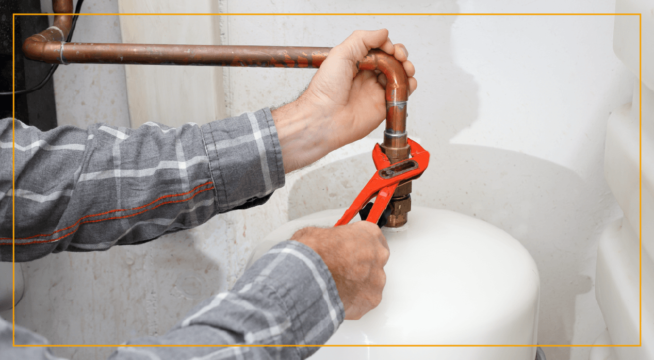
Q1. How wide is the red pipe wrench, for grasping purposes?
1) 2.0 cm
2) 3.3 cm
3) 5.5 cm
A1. 3)

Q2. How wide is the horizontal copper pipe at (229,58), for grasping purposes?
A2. 2.3 cm

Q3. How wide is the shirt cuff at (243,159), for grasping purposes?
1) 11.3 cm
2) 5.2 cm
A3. 1)

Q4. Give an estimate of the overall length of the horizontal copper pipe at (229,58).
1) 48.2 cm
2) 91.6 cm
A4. 1)

